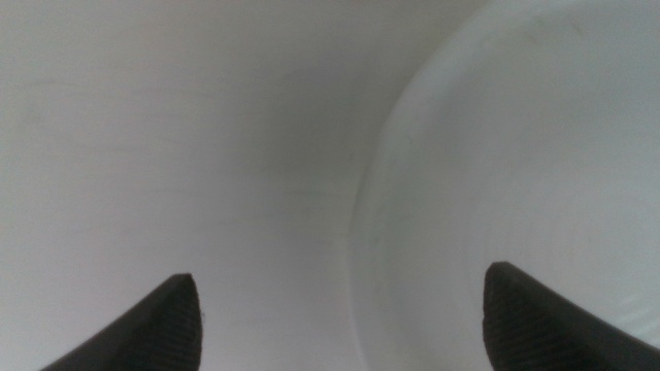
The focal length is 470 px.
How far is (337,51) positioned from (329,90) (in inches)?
0.49

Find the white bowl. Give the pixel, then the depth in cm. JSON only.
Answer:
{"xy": [495, 175], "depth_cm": 15.4}

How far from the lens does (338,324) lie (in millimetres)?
164

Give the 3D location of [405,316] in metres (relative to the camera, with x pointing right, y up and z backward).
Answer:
(0.026, -0.045, -0.160)

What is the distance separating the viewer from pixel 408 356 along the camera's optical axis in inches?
6.31

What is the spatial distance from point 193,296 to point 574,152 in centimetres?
12.7

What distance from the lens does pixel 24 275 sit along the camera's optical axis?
156mm

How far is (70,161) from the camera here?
0.492 feet

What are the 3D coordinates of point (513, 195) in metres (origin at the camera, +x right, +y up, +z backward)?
(0.061, -0.003, -0.156)

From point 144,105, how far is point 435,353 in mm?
128

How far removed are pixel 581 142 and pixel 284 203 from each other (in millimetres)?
100

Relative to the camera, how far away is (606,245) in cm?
16.0

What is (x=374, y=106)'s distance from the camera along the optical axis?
15.1 cm

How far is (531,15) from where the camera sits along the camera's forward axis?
5.69 inches

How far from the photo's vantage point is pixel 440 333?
16.4 cm
